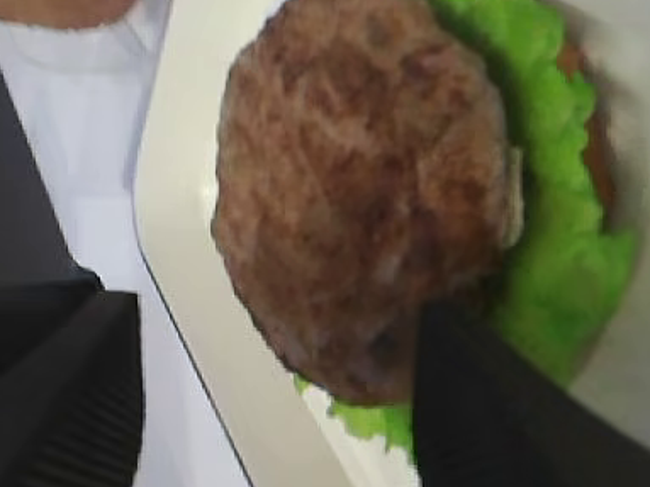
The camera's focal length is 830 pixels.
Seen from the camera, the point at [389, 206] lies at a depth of 152 millimetres.
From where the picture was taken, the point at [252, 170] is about 189 millimetres away.
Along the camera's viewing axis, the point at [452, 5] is 164 millimetres out.
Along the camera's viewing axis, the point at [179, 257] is 310 millimetres out.
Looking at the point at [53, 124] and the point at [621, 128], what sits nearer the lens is the point at [621, 128].
